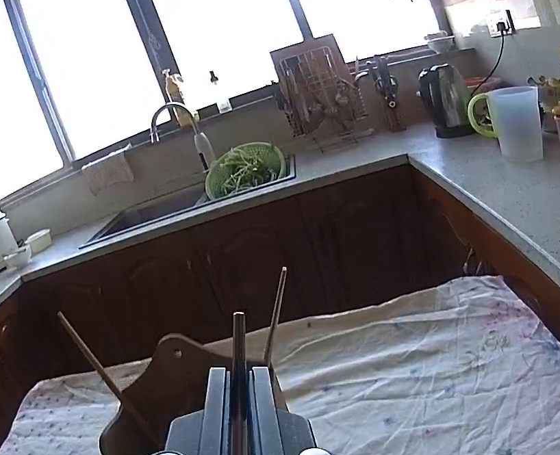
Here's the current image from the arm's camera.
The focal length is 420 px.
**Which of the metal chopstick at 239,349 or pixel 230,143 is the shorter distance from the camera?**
I'd say the metal chopstick at 239,349.

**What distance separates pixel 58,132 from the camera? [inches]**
Roughly 75.4 inches from the viewpoint.

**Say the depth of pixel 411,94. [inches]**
Estimated at 59.6 inches.

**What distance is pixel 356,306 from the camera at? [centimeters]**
Looks like 135.6 centimeters.

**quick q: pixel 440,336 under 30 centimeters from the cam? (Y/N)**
N

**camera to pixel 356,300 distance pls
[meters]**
Approximately 1.347 meters.

